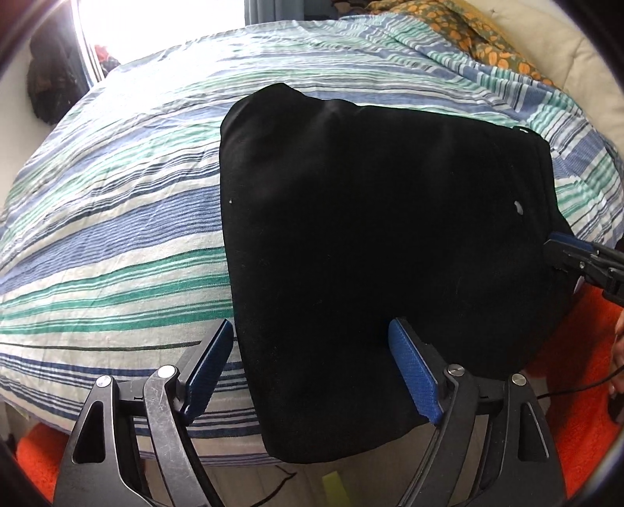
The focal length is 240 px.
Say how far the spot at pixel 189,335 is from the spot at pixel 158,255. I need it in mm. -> 69 millimeters.
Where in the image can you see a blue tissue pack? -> I'd need a view that shows the blue tissue pack, and this one doesn't.
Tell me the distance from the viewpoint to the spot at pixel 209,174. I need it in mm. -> 200 millimeters.
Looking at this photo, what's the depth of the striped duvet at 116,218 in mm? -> 176 millimeters.
